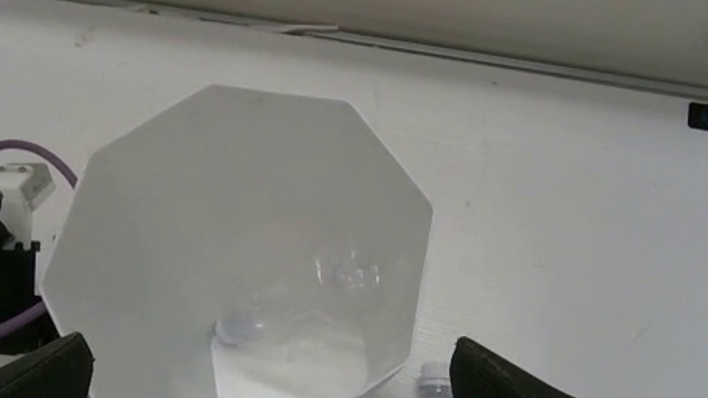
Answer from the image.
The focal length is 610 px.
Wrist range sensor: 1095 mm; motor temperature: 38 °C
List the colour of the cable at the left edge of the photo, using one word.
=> Purple
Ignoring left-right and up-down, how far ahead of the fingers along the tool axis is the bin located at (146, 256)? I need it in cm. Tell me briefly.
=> 20.6 centimeters.
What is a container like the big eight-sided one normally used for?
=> It is normally used for holding or collecting items.
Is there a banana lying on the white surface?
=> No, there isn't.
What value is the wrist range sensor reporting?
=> The wrist range sensor is reporting 1095 mm.
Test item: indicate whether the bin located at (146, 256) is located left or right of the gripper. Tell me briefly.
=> Left, I think.
